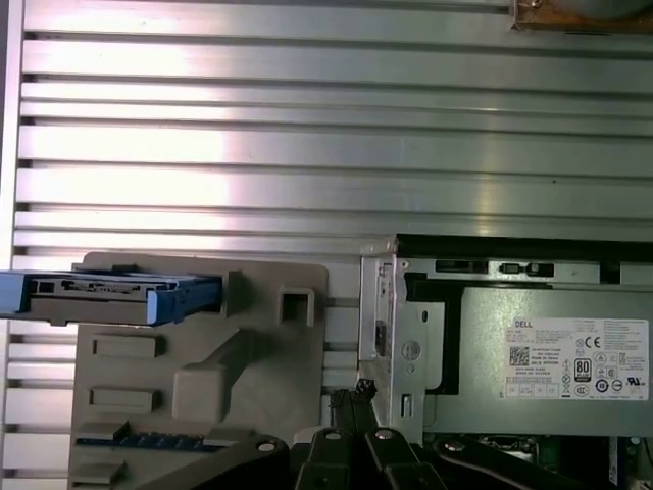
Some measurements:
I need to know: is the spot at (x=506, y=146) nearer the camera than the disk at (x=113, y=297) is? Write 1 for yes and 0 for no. 0
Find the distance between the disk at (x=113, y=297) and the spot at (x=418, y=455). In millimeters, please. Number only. 171
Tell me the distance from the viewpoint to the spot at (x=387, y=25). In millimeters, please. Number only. 371
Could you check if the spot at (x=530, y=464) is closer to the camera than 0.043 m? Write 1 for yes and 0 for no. 0
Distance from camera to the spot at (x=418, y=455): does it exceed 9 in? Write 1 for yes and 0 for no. 0
